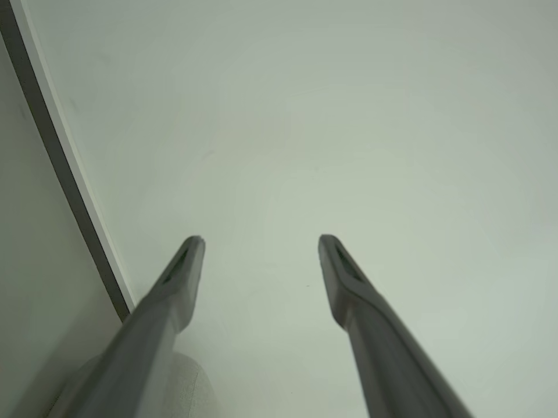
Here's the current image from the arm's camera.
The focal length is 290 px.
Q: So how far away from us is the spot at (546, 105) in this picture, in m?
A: approx. 0.605 meters
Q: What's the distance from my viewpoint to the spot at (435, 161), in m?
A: approx. 0.653 meters
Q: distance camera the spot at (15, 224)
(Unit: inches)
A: approx. 20.0 inches
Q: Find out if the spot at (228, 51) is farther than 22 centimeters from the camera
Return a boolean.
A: true
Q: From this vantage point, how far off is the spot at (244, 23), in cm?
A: approx. 52.4 centimeters
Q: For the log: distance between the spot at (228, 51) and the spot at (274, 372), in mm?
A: approx. 975 millimeters
